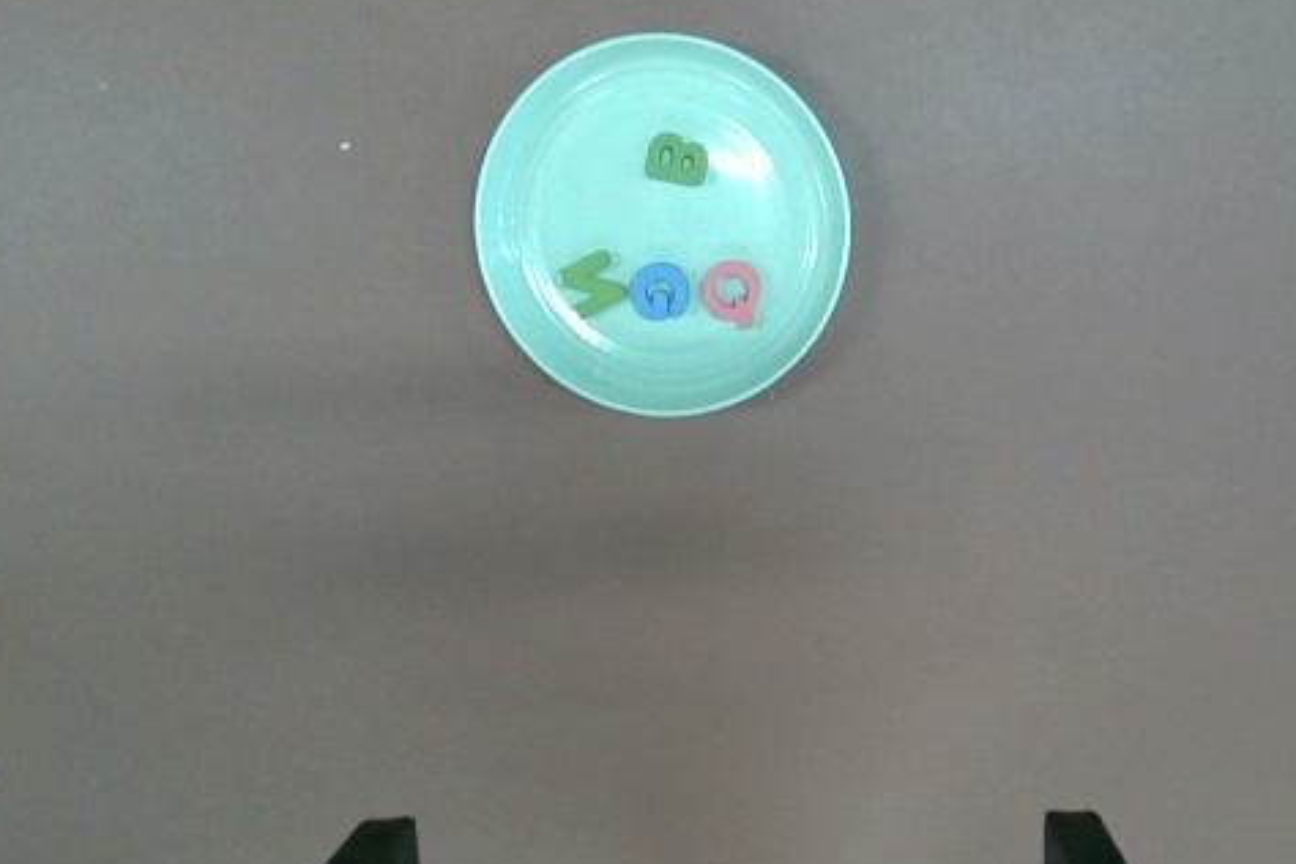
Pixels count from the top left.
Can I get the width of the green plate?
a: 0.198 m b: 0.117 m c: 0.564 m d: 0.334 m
a
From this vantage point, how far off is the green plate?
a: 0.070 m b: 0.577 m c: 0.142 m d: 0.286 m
b
